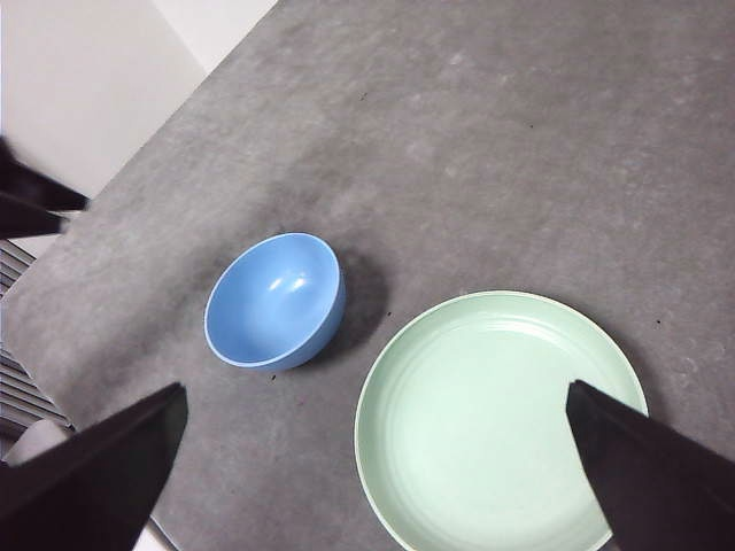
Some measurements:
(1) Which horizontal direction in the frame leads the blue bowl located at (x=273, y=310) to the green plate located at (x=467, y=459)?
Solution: right
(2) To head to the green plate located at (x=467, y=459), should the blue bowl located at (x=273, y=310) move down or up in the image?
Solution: down
